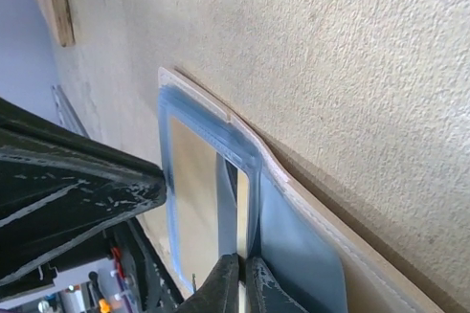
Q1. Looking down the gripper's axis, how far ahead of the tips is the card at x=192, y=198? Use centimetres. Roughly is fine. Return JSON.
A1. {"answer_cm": 4}

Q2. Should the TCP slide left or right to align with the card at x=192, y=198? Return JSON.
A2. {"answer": "left"}

